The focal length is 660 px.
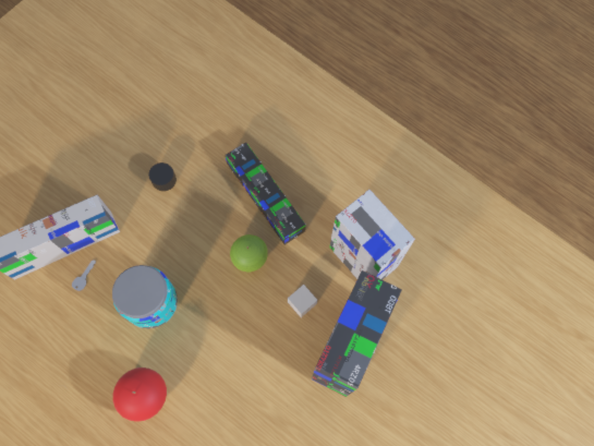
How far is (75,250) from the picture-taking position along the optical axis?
1135 mm

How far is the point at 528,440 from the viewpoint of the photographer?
105.2 centimetres

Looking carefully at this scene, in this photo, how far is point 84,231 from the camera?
1084mm

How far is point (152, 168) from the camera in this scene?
45.51 inches

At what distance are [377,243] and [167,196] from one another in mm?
409

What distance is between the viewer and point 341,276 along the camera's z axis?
1132 millimetres

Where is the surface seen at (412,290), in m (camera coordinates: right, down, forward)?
(0.198, 0.116, 1.125)

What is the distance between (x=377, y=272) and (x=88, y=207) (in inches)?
18.39

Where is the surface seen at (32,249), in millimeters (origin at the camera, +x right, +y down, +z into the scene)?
(-405, 39, 1053)

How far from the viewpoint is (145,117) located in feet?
4.000

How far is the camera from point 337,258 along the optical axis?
1.141 meters

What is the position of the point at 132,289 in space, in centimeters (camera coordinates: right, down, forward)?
(-24.7, 10.0, 102.8)

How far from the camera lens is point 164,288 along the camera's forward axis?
102.8cm

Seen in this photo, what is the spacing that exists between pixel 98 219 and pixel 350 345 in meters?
0.455

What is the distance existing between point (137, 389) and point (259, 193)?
0.362 metres

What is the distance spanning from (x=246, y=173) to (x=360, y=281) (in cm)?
33.0

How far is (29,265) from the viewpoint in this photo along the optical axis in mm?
1105
